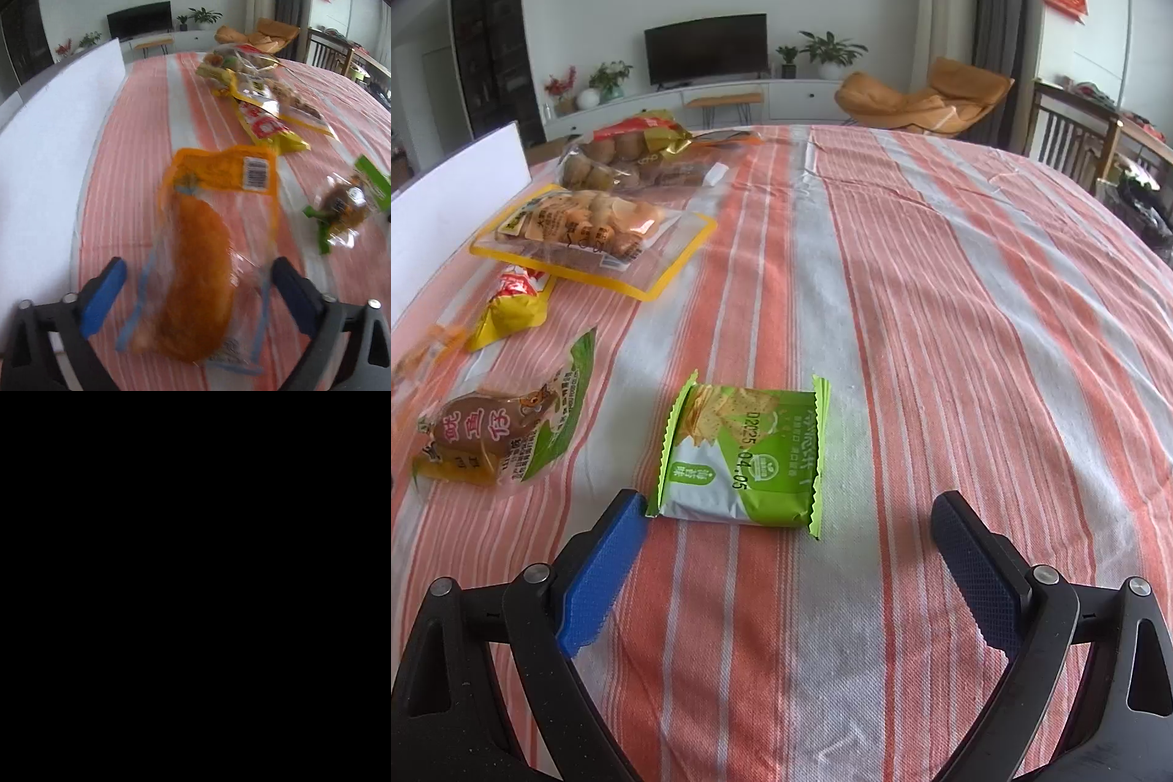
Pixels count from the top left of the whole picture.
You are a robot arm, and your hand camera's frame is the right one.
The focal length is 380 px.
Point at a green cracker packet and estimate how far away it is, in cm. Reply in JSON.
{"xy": [745, 457], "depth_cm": 11.2}
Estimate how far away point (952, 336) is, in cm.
16.2
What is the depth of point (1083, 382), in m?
0.143
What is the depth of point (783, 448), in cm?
11.4
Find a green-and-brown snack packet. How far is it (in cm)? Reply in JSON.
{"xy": [506, 432], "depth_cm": 11.4}
